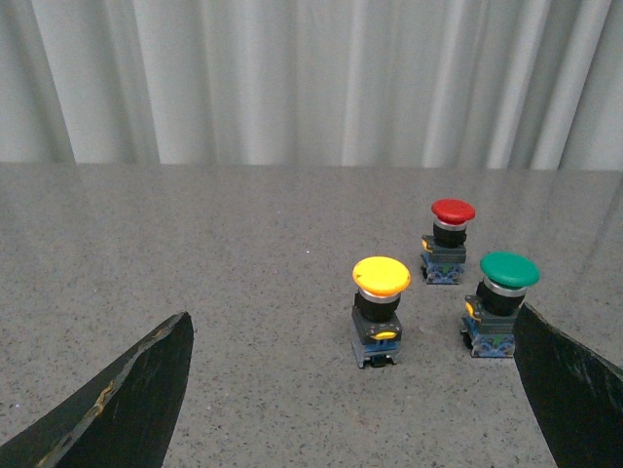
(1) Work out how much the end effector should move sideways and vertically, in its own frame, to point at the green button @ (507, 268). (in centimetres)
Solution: You'd move 12.8 cm to the right and 8.3 cm down.
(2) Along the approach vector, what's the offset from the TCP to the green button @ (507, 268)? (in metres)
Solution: Still 0.146 m.
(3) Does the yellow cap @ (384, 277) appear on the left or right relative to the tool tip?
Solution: Right.
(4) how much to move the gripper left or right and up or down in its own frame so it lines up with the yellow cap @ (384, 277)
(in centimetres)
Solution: The in-plane displacement from the gripper axis to the yellow cap @ (384, 277) amounts to 4.0 cm to the right and 8.2 cm down.
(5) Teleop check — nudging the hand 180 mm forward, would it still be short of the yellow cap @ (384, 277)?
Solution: no
